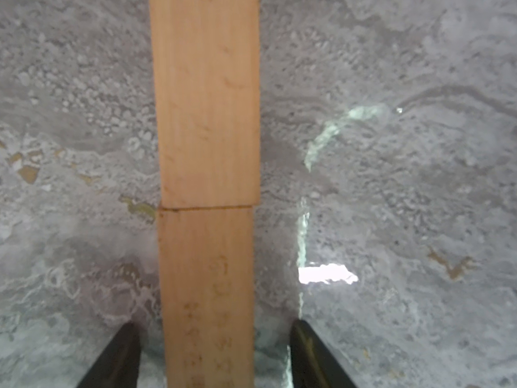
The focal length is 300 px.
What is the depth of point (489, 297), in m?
0.10
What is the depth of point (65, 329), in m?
0.10
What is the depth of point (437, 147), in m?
0.09
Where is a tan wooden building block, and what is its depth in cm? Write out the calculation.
Pixel: (205, 239)
Edge pixels: (163, 323), (253, 322)
Size in the image = √((253 - 163)² + (323 - 322)²) = 90 px
Real size ≈ 2.4 cm
Distance = focal length · real size / size in the image = 300 · 2.4 / 90 = 8.0 cm
